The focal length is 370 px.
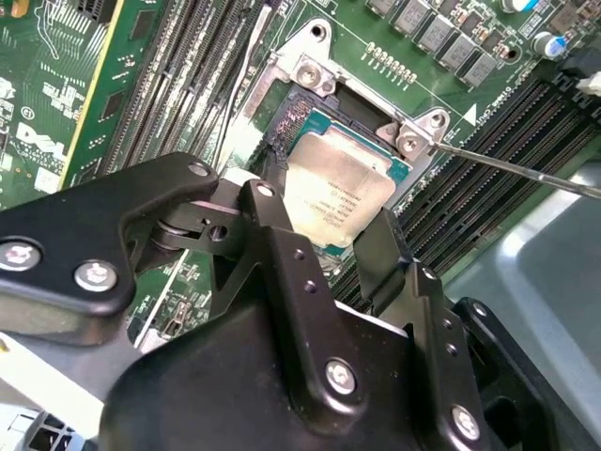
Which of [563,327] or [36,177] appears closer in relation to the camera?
[563,327]

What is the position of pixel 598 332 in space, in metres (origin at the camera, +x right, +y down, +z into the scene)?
(0.099, 0.036, 0.121)

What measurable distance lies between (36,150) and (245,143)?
0.09 meters

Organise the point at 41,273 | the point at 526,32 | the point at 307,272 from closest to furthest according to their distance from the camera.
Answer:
1. the point at 41,273
2. the point at 307,272
3. the point at 526,32

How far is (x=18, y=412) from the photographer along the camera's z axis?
212 millimetres

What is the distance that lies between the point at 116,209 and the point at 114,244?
1.1 cm

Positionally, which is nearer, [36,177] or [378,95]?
[378,95]

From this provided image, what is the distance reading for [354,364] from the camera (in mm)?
68

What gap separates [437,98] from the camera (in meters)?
0.14

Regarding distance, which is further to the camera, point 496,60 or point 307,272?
point 496,60

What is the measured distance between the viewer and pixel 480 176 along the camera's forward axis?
153 millimetres

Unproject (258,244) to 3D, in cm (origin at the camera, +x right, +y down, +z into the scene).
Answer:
(-1.0, 0.6, 9.4)

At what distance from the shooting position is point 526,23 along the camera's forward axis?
0.411 ft

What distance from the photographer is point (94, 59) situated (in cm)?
13.7

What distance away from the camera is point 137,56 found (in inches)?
5.02

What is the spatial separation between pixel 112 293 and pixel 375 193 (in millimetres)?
112

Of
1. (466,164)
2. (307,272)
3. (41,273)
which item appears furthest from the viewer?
(466,164)

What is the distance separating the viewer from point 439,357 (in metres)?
0.08

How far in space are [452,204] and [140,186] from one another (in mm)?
125

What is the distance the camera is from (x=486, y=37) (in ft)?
0.42

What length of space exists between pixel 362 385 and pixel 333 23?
11.6 centimetres

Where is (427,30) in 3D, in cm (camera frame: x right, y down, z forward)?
(4.3, -6.4, 12.3)

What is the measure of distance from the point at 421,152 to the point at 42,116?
154 mm
